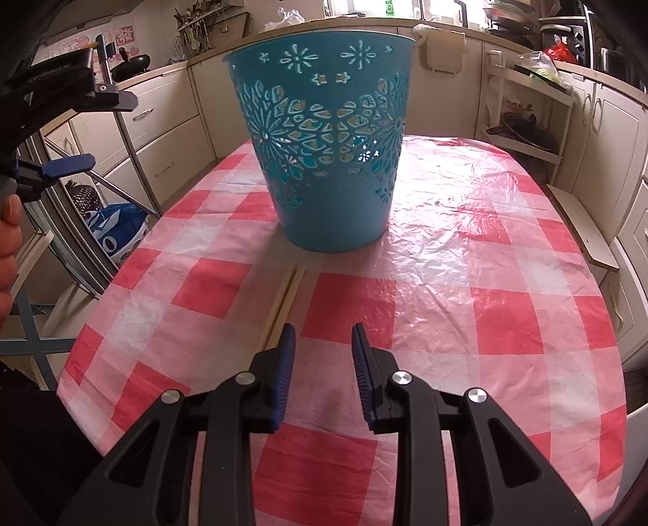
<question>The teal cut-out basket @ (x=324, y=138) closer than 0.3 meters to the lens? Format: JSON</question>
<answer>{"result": true}</answer>
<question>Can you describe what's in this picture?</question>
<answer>A black two-jawed gripper reaches over a kitchen table with a checked cloth, where a teal bin stands behind two thin wooden sticks, with white cabinets in the background.</answer>
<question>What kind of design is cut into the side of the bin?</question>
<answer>Flowers and a lacy, petal-like pattern</answer>
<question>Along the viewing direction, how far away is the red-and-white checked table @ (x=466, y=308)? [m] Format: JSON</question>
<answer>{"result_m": 0.151}</answer>
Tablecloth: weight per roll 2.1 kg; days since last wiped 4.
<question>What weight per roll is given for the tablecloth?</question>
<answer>2.1 kg</answer>
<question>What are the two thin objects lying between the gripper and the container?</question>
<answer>A pair of wooden chopsticks or sticks</answer>
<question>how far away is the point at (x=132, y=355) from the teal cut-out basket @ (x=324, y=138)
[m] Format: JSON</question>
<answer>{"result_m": 0.204}</answer>
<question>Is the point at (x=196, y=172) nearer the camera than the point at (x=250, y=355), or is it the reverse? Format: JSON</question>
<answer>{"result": "point at (x=250, y=355)"}</answer>
